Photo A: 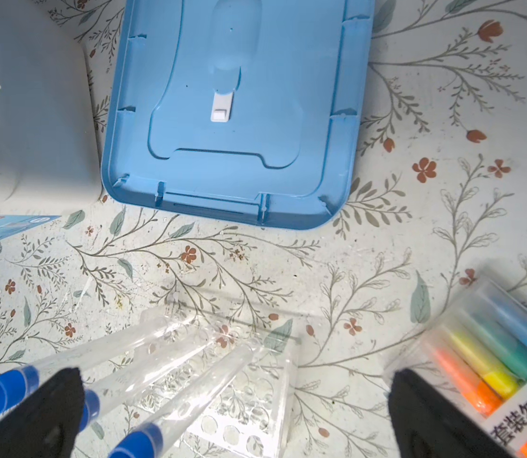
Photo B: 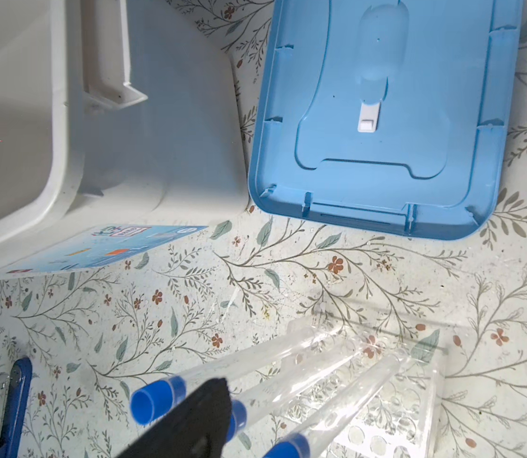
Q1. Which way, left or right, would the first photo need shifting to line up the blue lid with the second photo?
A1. right

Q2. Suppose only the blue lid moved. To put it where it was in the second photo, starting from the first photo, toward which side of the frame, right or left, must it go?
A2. right

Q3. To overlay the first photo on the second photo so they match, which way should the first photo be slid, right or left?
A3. right

